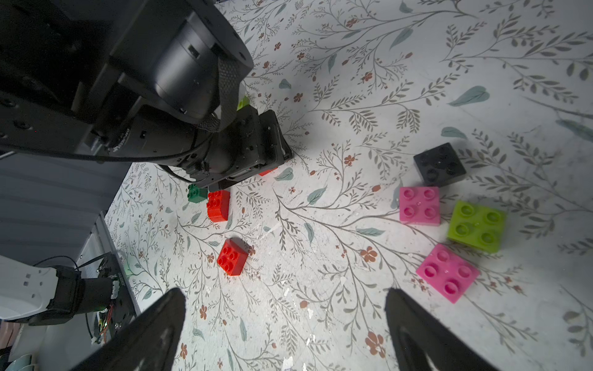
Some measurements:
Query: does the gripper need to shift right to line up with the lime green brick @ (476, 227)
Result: Yes.
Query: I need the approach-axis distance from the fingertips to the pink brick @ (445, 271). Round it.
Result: 6 cm.
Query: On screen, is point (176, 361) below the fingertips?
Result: Yes.
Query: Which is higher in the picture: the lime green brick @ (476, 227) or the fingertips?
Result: The lime green brick @ (476, 227).
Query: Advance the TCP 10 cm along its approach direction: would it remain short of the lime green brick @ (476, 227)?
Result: No.
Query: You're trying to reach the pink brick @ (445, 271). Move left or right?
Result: Right.
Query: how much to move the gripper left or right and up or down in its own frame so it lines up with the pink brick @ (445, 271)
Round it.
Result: Right: 13 cm, down: 5 cm.
